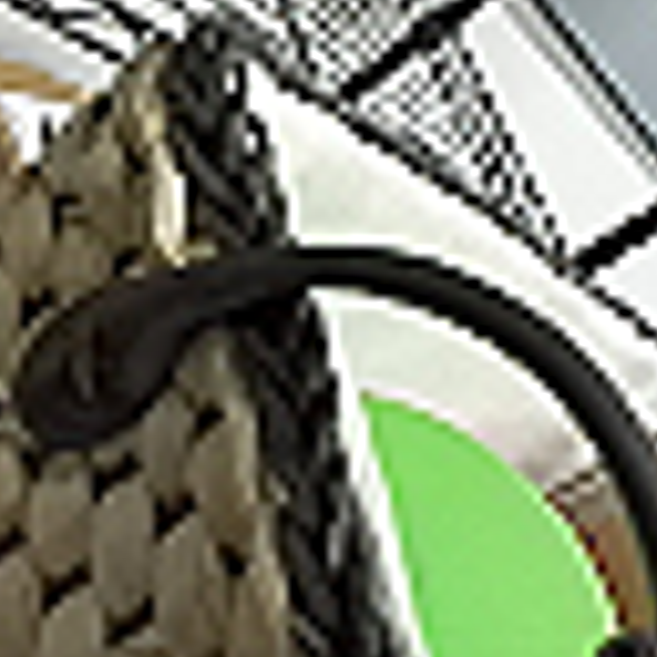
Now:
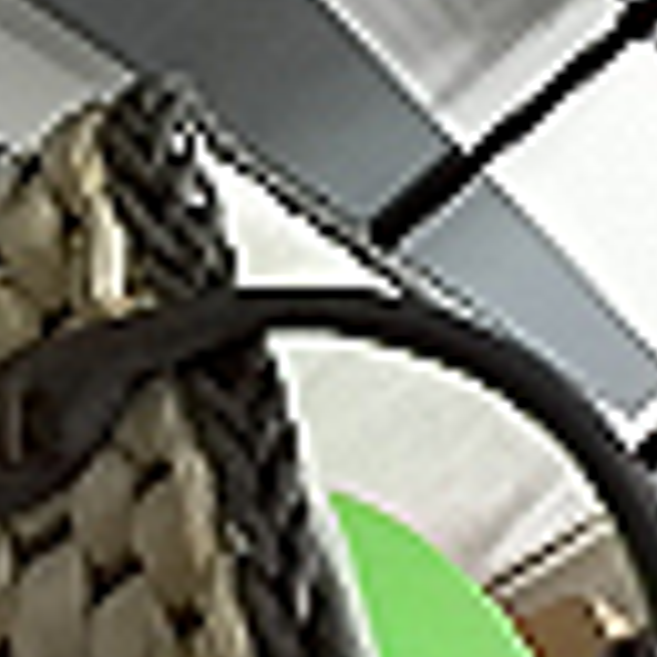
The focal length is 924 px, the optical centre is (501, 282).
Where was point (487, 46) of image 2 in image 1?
out of view
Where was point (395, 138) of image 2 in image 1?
out of view
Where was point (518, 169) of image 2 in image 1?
out of view
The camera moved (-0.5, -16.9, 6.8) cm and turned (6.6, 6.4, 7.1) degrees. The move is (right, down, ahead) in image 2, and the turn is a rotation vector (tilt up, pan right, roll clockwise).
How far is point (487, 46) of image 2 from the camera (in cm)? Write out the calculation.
Match in image 1: out of view, so can't triangulate
Depth ≈ 87.2 cm
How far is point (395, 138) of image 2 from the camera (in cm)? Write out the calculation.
Match in image 1: out of view, so can't triangulate
Depth ≈ 83.3 cm
